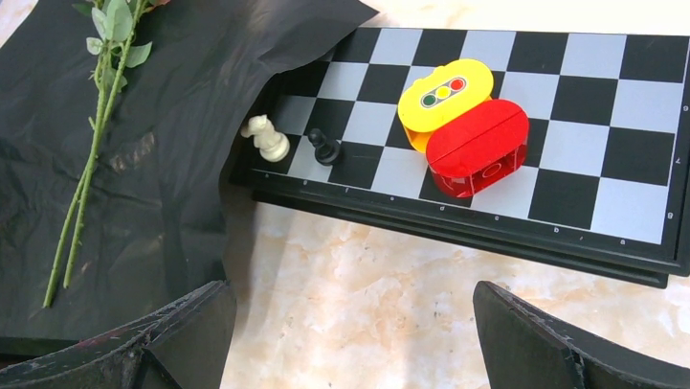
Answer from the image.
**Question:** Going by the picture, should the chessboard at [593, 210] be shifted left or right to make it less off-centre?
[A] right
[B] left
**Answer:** B

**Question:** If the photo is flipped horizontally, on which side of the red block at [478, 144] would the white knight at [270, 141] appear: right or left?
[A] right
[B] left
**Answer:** A

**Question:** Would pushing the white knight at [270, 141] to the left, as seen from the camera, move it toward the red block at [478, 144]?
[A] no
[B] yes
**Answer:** A

